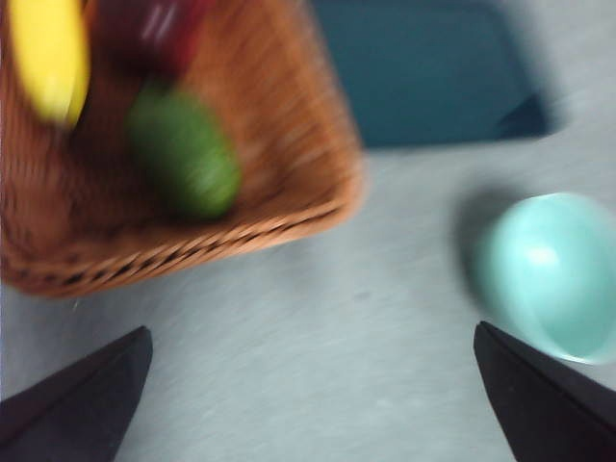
[INFO] approx. length of the avocado at pixel [184, 164]: 7.6cm
[INFO] breadth of the avocado at pixel [184, 164]: 4.5cm
[INFO] range to the avocado at pixel [184, 164]: 22.6cm
